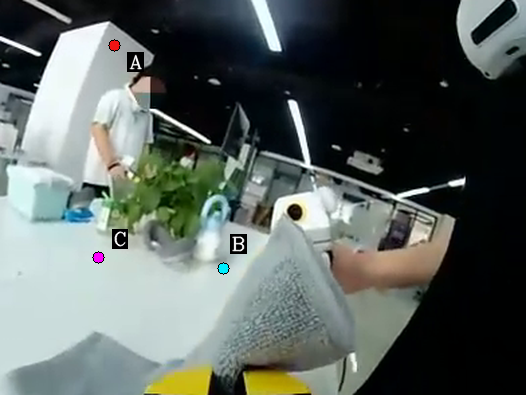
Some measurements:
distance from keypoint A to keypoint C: 336 centimeters
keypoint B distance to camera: 85 centimeters
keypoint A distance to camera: 283 centimeters
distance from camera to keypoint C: 59 centimeters
